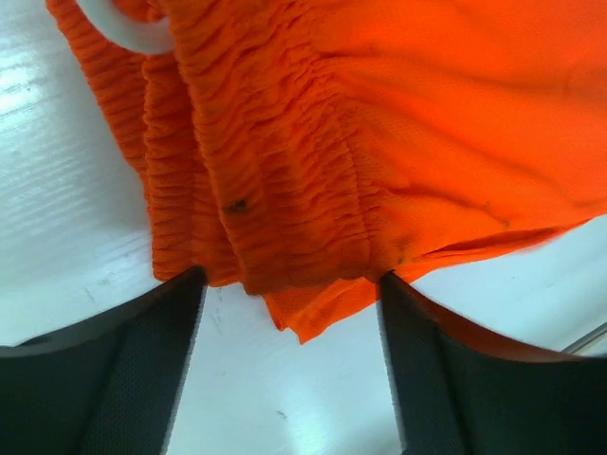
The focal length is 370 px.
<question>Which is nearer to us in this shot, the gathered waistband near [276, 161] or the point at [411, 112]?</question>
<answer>Looking at the gathered waistband near [276, 161] and the point at [411, 112], what sits nearer the lens is the gathered waistband near [276, 161].</answer>
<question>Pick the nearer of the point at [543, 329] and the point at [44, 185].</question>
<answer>Between the point at [543, 329] and the point at [44, 185], the one more in the foreground is the point at [44, 185].</answer>
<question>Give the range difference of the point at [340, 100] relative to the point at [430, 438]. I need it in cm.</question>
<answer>From the viewpoint, the point at [340, 100] is farther than the point at [430, 438] by approximately 4.0 cm.</answer>
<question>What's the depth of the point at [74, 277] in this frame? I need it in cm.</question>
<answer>Looking through the camera, the point at [74, 277] is about 15.4 cm away.</answer>
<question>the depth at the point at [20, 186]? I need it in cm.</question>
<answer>The point at [20, 186] is at a depth of 13.1 cm.</answer>
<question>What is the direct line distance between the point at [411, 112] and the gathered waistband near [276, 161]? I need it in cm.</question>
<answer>Taking depth into account, the point at [411, 112] and the gathered waistband near [276, 161] are 6.4 cm apart.</answer>
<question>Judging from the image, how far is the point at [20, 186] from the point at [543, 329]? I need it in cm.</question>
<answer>The estimated distance from the point at [543, 329] to the point at [20, 186] is 41.0 cm.</answer>
